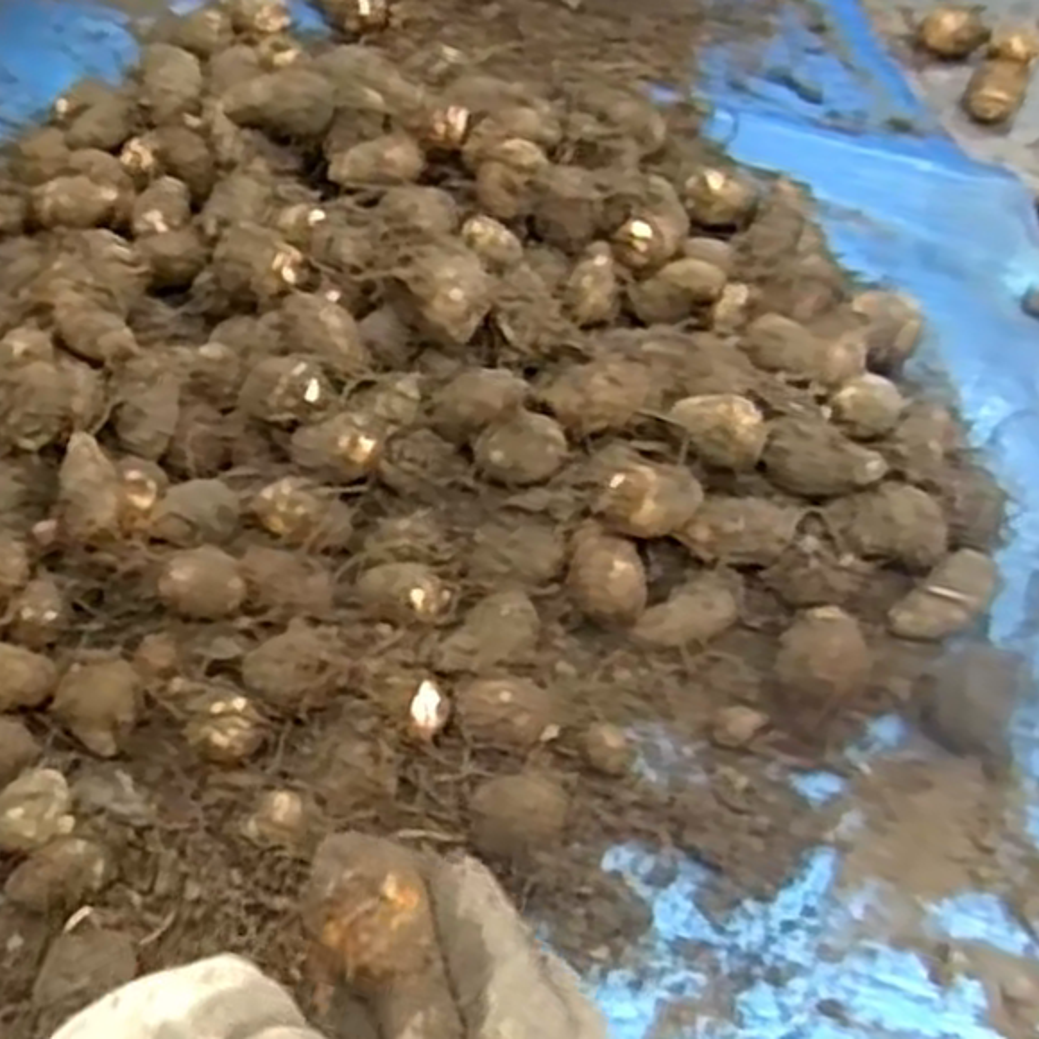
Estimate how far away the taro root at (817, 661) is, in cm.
65.2
